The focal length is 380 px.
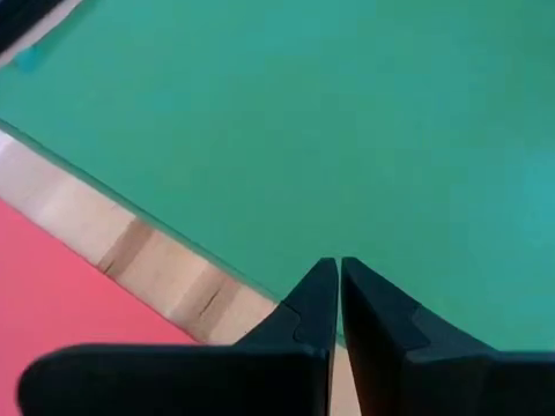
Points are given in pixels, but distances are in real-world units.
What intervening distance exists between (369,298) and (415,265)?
97mm

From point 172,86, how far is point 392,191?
0.449 ft

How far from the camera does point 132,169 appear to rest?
0.199 metres

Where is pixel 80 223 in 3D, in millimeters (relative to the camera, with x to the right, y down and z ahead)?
(-96, 8, 191)

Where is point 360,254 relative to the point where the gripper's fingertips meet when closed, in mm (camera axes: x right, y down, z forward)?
(19, 1, 59)

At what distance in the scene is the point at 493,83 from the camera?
0.195 m

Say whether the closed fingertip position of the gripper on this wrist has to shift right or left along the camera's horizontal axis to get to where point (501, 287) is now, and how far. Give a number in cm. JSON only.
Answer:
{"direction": "right", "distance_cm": 7.8}

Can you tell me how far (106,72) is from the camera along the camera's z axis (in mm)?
228

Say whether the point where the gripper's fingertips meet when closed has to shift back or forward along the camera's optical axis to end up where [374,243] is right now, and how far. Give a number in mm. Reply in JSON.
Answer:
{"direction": "forward", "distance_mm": 60}

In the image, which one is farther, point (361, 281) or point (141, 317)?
point (141, 317)

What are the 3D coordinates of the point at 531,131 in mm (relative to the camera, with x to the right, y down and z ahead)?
(130, -39, 181)

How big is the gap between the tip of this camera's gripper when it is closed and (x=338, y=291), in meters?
0.025

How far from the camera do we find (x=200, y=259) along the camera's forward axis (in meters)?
0.176

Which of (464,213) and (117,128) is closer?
(464,213)

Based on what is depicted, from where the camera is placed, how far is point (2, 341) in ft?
0.561

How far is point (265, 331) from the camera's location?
0.064 m

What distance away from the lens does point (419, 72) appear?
0.668 ft

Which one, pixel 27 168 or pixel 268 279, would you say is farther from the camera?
pixel 27 168

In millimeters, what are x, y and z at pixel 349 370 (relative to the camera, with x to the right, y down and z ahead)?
(30, 66, 150)

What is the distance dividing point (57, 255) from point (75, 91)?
0.100 m

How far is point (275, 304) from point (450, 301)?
0.247ft

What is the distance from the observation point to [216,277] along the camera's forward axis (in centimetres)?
17.2

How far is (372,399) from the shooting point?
0.073 meters

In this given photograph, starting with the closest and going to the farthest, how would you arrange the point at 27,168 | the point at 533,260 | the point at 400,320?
the point at 400,320, the point at 533,260, the point at 27,168

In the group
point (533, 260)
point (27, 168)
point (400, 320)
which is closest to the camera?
point (400, 320)

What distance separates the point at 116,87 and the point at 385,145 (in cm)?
15.7

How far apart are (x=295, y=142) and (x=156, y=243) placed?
84mm
